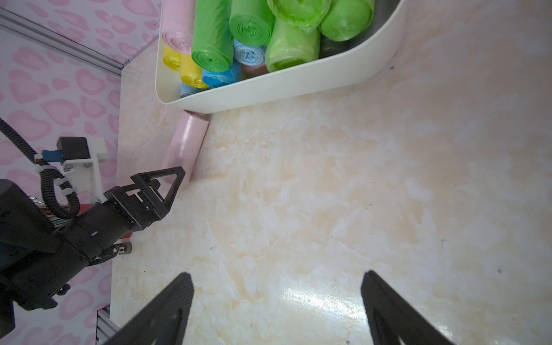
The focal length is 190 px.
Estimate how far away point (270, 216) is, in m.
0.284
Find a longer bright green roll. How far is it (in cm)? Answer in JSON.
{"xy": [349, 16], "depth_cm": 16.4}
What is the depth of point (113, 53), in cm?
60.5
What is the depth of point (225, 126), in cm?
34.6
